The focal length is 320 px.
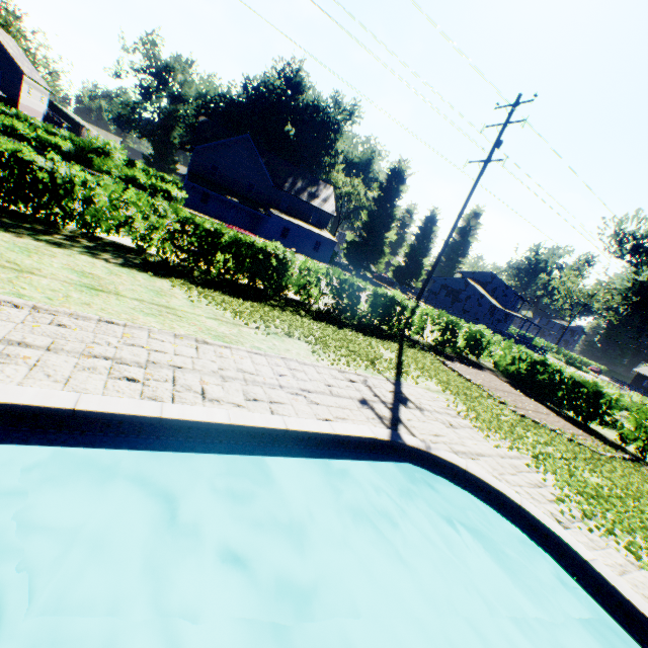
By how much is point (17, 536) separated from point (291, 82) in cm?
6707

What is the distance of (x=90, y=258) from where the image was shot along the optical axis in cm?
803

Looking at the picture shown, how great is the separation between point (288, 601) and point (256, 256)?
9.23 meters

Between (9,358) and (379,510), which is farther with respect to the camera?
(379,510)

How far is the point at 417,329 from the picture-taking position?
599 inches

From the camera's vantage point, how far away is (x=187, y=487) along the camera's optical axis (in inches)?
173

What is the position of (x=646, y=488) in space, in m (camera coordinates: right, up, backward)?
(9.00, -4.59, -9.04)

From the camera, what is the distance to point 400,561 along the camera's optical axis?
20.7ft

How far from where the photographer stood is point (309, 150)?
53.5 metres

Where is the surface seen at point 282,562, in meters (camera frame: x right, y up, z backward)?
(-0.74, -4.30, -5.84)

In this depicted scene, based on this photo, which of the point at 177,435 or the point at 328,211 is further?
the point at 328,211

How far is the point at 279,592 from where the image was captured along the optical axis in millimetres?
5535

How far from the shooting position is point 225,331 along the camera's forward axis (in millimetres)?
7191

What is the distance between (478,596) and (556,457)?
4343mm

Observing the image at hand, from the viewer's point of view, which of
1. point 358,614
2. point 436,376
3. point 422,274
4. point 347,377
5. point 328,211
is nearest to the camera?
point 358,614

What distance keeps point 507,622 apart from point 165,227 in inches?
499

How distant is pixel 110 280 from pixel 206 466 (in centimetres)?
513

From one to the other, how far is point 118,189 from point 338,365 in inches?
332

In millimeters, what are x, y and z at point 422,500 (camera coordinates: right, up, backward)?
(1834, -3283, -6020)

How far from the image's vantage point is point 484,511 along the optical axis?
5668 millimetres

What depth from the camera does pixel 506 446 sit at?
770cm

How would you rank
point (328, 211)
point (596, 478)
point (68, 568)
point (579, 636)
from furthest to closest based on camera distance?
point (328, 211) → point (596, 478) → point (579, 636) → point (68, 568)

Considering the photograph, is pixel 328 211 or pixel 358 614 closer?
pixel 358 614
